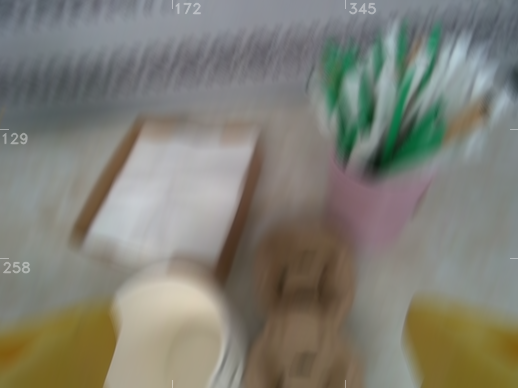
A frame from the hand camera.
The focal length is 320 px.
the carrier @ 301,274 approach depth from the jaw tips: 22.3 centimeters
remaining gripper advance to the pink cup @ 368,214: 22.2 centimeters
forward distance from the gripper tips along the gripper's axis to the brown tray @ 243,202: 31.2 centimeters
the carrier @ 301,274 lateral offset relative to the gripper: right by 4.9 centimeters
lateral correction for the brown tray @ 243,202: left
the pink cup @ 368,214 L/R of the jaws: right
